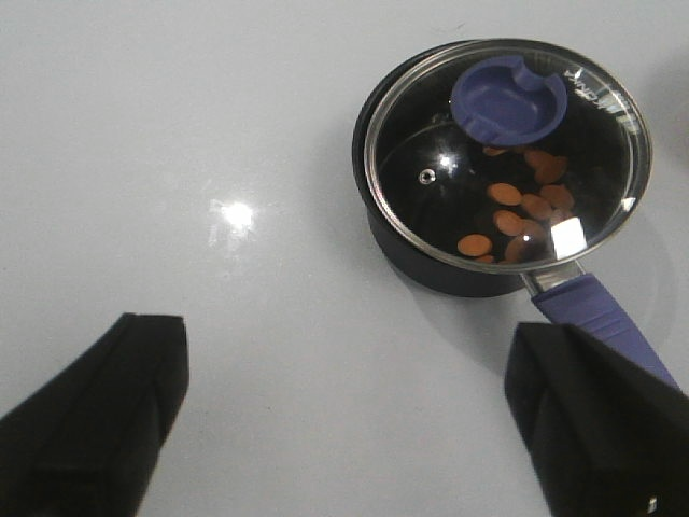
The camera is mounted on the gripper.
1. Is the spot at (535, 206) more distant from the camera than 800mm? (Y/N)
N.
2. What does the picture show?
Two dark gripper fingers are over a pale, shiny surface, with a black pan under a clear lid holding small orange pieces.
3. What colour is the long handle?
Bluish purple
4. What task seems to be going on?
Probably handling a lidded pan
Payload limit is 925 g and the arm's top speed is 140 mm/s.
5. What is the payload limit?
925 g
